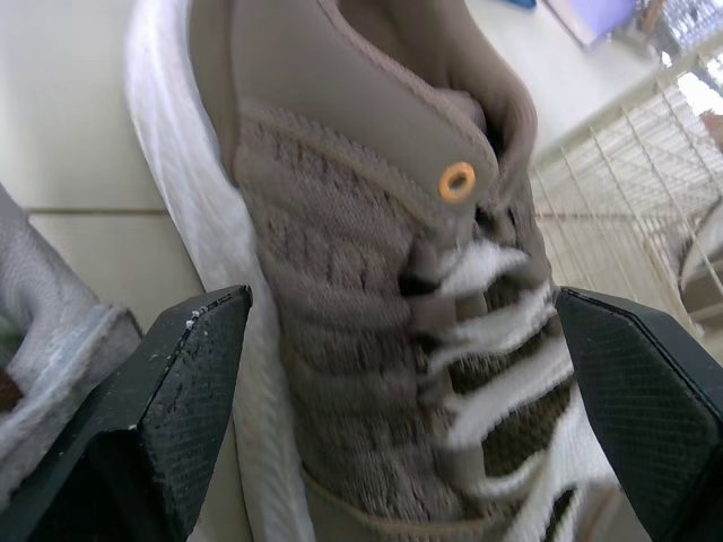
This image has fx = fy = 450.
Give the depth of the spot at 411,350 relative to the camera. In inches, please. Reply in plain English. The distance from the camera to the spot at 411,350 is 4.0 inches.
Need depth of the spot at 393,90 from the camera. In inches, please. Reply in plain English. The distance between the lens and the spot at 393,90 is 3.5 inches.
Tell me how far it is between the spot at 342,97 and the spot at 391,416. In inches, please. Reply in plain English. The spot at 391,416 lies at a distance from the spot at 342,97 of about 2.7 inches.
So how far away from us is the spot at 221,247 in this picture in inches? Reply in plain English. Looking through the camera, the spot at 221,247 is about 5.1 inches away.
What's the camera depth reading for the spot at 254,221 in inches? Reply in plain English. The camera sees the spot at 254,221 at a depth of 4.3 inches.
